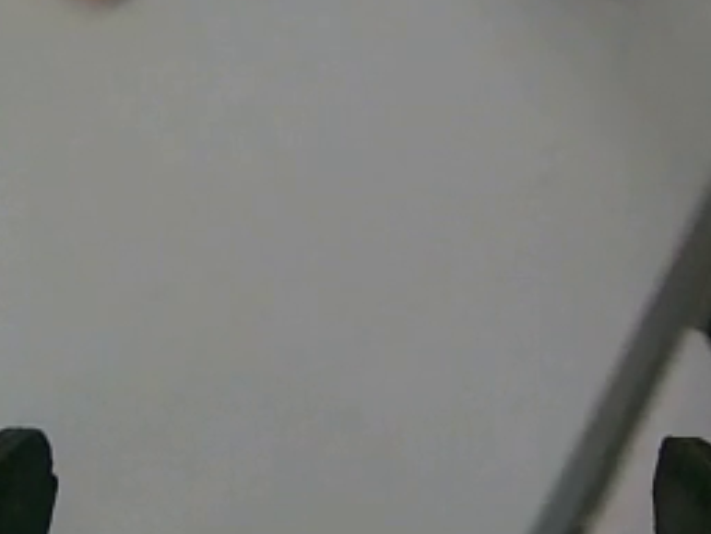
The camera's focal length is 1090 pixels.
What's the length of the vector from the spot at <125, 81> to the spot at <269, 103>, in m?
0.064 m
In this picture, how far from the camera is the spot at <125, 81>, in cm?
40.1 cm
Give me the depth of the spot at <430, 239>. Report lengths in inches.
19.2 in
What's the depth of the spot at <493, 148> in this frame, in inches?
20.6 in
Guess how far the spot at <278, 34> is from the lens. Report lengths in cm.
45.1 cm
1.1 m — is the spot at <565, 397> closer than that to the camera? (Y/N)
Y
